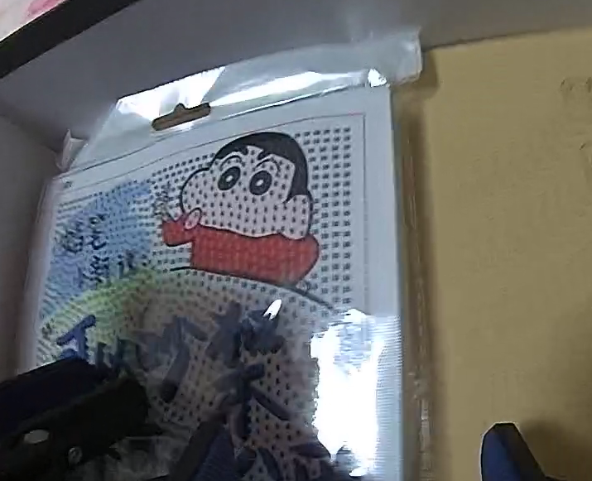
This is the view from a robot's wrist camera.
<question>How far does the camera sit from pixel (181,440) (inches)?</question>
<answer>5.9 in</answer>
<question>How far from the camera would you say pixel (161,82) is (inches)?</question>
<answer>7.9 in</answer>
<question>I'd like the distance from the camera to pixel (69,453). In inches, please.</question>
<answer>4.6 in</answer>
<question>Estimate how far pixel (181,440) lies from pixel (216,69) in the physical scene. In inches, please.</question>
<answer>5.5 in</answer>
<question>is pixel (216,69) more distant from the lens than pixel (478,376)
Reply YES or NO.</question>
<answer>YES</answer>
